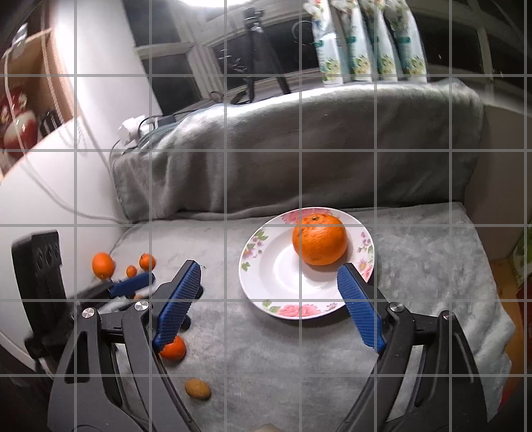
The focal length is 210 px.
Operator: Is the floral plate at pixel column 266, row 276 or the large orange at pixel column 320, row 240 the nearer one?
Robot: large orange
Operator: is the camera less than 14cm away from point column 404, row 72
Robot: no
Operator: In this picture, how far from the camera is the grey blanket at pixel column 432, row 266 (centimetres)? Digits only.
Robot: 19.5
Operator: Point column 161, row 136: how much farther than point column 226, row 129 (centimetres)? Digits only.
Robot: 6.2
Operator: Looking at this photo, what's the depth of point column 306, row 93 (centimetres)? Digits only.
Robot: 25.5
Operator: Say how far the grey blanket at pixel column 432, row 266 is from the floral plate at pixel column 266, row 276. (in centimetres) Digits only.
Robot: 22.9
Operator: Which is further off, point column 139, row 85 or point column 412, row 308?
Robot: point column 139, row 85
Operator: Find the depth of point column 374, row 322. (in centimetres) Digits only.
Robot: 6.6
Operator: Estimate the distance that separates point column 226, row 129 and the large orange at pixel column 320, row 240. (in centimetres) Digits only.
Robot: 21.2
